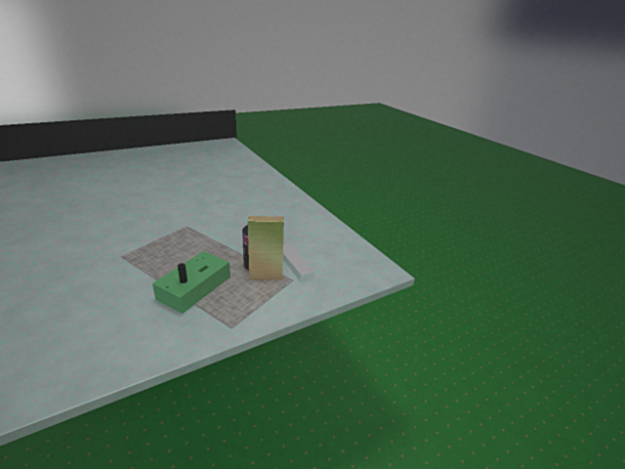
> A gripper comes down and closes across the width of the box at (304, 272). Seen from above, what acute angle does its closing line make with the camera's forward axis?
62°.
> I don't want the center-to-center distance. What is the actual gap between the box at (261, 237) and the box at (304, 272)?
32 mm.
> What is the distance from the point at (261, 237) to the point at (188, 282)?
204 mm.
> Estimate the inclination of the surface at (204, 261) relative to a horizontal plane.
1°.
